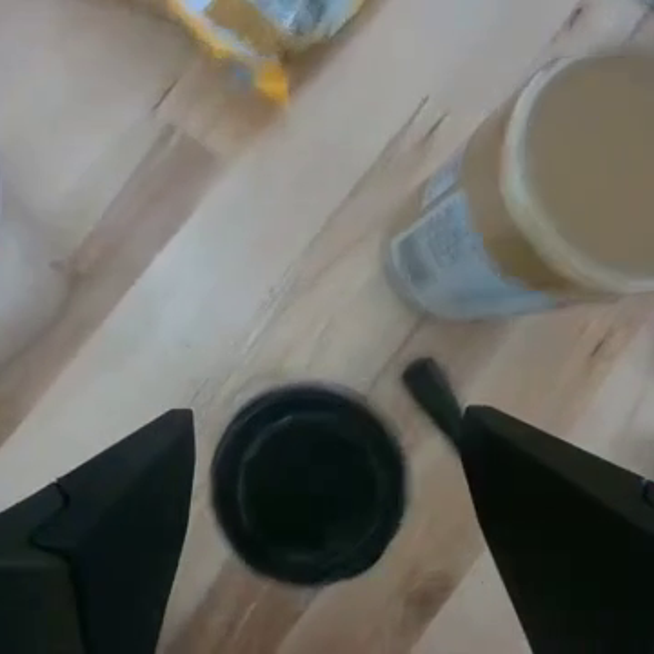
Input: If this image were spun half a turn, would the gripper appear left of the tan lid located at (607, 173)?
Output: No
Input: A horizontal line sweeps up the photo from the bottom edge. Which of the tan lid located at (607, 173) or the black lid located at (307, 482) does it touch first?
Output: The black lid
Input: Asked which side of the tan lid located at (607, 173) the black lid located at (307, 482) is on, which answer would be a lie, left or right?
Output: Right
Input: If the items were listed from top to bottom as they appear in the image, would the tan lid located at (607, 173) come before the black lid located at (307, 482)?
Output: Yes
